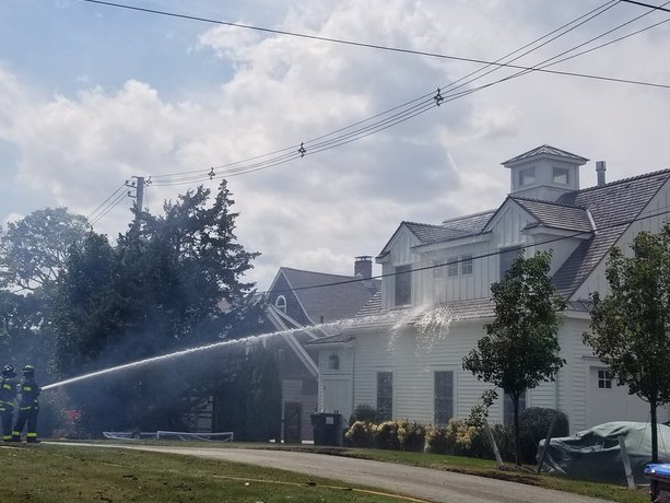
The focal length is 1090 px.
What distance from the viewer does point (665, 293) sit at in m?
19.3

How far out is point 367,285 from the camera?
48010mm

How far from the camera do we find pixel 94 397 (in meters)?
37.6

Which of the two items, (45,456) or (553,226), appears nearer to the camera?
(45,456)

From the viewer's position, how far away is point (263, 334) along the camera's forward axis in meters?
39.1

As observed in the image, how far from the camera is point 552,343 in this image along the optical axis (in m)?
21.0

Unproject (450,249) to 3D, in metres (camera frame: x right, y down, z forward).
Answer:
(3.45, -0.04, 32.73)

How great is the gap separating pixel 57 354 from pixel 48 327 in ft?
53.2

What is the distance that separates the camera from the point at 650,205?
1149 inches

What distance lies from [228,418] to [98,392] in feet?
15.2

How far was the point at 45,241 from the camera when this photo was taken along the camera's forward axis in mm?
68857

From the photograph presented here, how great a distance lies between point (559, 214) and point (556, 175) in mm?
6197

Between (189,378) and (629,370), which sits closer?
(629,370)

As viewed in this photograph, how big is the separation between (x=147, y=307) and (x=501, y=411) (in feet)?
47.1

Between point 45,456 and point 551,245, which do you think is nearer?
point 45,456

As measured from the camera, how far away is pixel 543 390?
1100 inches

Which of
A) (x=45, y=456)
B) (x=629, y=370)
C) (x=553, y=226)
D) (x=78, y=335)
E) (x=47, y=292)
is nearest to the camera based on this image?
(x=45, y=456)

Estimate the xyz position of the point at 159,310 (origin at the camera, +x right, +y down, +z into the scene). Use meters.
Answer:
(-6.21, 2.06, 38.04)

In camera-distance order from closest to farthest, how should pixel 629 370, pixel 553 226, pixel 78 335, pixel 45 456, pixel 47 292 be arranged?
pixel 45 456 → pixel 629 370 → pixel 553 226 → pixel 78 335 → pixel 47 292

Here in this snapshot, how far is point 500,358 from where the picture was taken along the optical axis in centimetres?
2092

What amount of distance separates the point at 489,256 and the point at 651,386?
12.3 metres

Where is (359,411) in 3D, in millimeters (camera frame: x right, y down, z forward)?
(741, 4996, 33840)

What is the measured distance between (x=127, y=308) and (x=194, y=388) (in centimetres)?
364
